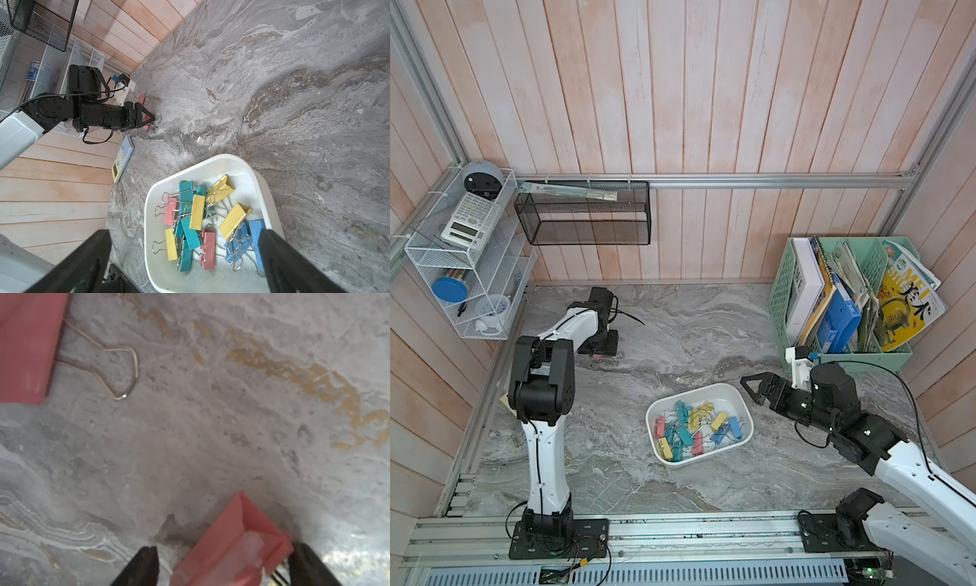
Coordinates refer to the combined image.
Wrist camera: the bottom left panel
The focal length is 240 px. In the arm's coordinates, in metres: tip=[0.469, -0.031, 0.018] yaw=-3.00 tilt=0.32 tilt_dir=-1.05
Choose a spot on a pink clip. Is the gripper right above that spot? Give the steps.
Pink clip: pixel (221, 568)
Spot straight below the gripper: (223, 553)
Gap right in the picture ≈ 0.000 m
Gap up in the picture ≈ 0.004 m
Picture right, in the arm's axes = (cos(yaw), sin(yaw)) = (cos(-3.00), sin(-3.00)) = (-0.990, -0.141)
Picture up, in the arm's axes = (-sin(yaw), cos(yaw)) = (0.141, -0.990)
Move = gap right * picture right + gap up * picture up = 0.000 * (-0.990, -0.141) + 0.004 * (0.141, -0.990) = (0.001, -0.004) m
Target = tip + move = (0.469, -0.031) + (0.001, -0.004) = (0.470, -0.035) m
Distance to move = sqrt(0.001^2 + (-0.004)^2) = 0.004 m
Lined up (within 0.02 m)? 0.004 < 0.02, so yes
